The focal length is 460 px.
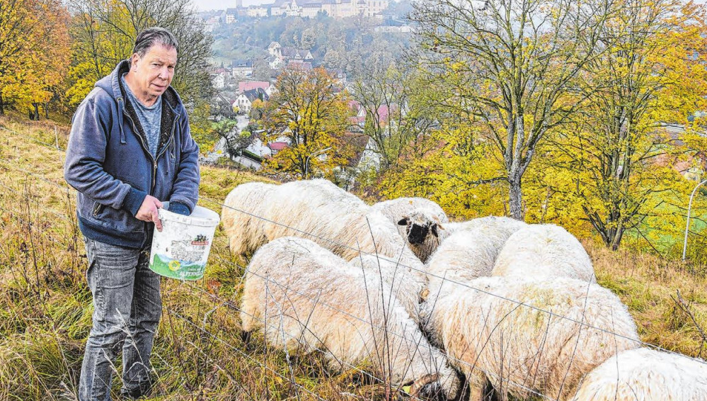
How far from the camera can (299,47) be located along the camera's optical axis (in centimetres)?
4249

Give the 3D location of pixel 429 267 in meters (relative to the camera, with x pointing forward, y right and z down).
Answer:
(6.52, 1.10, 0.97)

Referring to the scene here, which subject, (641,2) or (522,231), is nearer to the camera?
(522,231)

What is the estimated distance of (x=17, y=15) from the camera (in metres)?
23.3

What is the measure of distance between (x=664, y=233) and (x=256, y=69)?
117 ft

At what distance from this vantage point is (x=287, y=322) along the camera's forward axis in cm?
459

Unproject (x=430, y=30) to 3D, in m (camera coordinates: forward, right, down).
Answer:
(15.11, 2.56, -5.60)

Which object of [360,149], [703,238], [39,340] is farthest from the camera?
[360,149]

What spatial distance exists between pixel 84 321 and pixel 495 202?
58.8 ft

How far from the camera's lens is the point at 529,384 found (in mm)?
3990

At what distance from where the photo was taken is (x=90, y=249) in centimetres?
284

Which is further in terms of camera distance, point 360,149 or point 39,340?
point 360,149

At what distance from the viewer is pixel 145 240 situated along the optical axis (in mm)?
2923

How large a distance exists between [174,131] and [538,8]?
14.6 metres

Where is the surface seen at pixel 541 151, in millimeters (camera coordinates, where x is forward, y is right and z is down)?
(17687, 7391, -1928)

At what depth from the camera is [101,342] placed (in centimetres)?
290

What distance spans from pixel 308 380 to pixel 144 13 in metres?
24.3

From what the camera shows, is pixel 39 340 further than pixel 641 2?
No

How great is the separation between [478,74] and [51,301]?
563 inches

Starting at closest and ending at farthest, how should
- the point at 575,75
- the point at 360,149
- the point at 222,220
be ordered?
the point at 222,220
the point at 575,75
the point at 360,149

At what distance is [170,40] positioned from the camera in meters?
2.78

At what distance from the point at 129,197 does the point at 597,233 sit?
2154cm

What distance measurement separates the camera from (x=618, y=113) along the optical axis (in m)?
17.0
